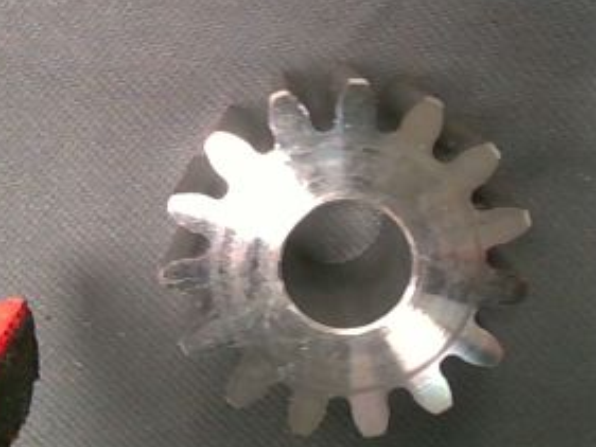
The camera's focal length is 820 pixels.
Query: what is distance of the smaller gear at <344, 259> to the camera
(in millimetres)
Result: 113 mm.
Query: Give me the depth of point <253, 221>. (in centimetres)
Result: 9.8 cm.
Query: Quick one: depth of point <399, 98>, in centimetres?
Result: 10.7 cm.
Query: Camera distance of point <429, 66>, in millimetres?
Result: 109 mm.
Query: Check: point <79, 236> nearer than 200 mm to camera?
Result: Yes.
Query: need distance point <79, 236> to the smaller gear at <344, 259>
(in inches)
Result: 1.5 in.
